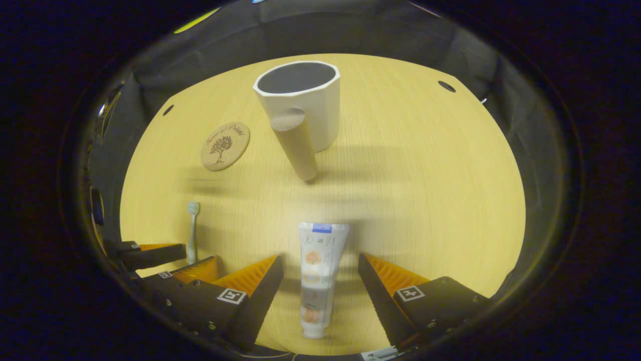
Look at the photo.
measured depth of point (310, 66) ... 12 centimeters.
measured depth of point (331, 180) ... 17 centimeters.
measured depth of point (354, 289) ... 13 centimeters.
